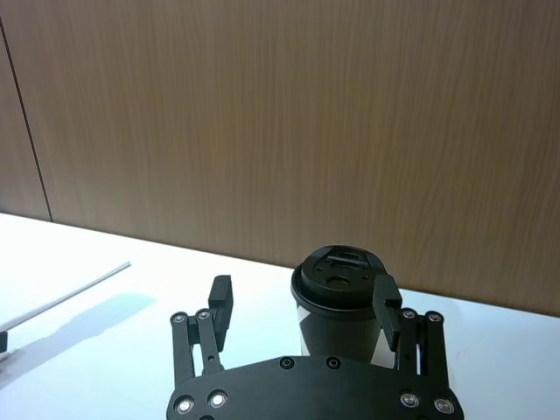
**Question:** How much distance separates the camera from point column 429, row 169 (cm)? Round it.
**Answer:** I'd estimate 39 cm.

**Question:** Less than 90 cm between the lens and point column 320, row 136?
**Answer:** Yep.

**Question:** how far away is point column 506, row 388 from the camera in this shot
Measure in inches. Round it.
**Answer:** It's roughly 12 in from the lens.

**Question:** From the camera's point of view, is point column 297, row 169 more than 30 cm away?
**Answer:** Yep.

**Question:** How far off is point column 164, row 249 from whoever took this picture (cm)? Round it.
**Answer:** 54 cm from the camera.

